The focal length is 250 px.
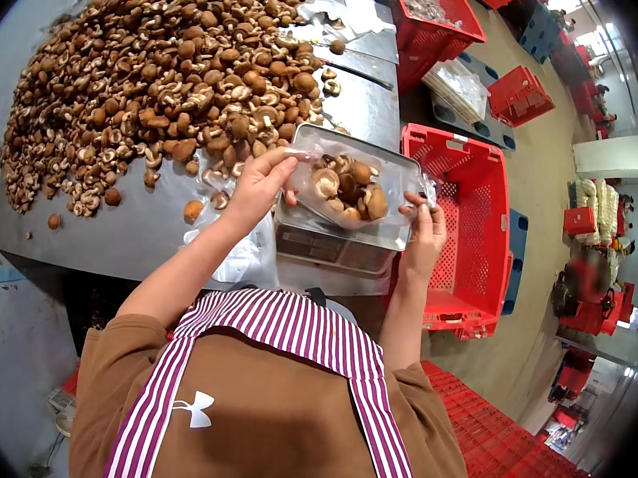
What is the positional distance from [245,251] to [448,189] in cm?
89.8

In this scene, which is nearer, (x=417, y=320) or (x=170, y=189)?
(x=417, y=320)

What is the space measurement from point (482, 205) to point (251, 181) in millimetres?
911

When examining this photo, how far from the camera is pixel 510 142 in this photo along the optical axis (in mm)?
1794

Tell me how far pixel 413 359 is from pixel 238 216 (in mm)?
373

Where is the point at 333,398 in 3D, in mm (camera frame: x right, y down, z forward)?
(16, 159, 206)

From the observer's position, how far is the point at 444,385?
1.315 m

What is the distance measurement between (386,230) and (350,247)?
9.9 centimetres

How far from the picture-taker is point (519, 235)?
72.62 inches

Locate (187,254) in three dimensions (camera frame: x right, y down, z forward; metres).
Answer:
(-0.174, 0.021, 0.292)

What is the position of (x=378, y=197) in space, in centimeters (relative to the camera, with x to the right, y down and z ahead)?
(11.9, -8.3, 47.2)

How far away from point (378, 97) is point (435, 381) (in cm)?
174.7

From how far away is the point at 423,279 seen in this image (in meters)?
0.357

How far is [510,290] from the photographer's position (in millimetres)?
1971

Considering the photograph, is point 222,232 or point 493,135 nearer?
point 222,232

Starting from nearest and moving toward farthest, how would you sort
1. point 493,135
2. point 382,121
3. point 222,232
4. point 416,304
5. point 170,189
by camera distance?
point 222,232
point 416,304
point 170,189
point 382,121
point 493,135

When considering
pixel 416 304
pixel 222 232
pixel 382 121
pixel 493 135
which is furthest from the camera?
pixel 493 135

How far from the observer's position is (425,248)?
0.341 meters

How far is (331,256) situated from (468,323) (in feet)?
1.677

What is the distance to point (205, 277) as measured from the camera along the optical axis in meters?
0.318

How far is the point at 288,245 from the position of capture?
600 millimetres

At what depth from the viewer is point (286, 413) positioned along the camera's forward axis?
7.04 inches

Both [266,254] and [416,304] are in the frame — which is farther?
[266,254]
